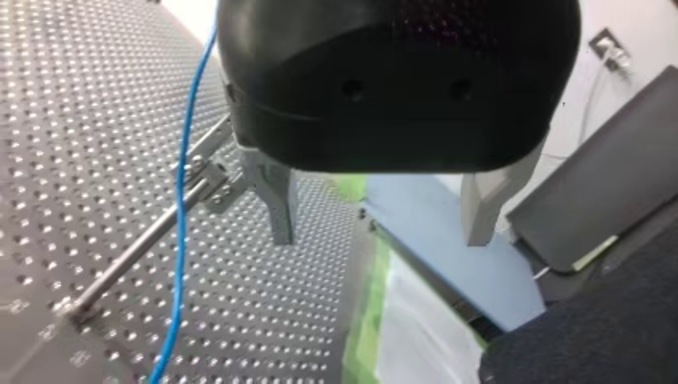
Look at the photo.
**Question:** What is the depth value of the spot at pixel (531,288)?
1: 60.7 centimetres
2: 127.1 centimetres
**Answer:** 2

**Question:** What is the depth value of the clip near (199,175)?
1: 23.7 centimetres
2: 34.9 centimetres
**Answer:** 1

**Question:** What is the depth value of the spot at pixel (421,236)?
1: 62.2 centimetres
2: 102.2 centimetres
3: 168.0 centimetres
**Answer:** 2

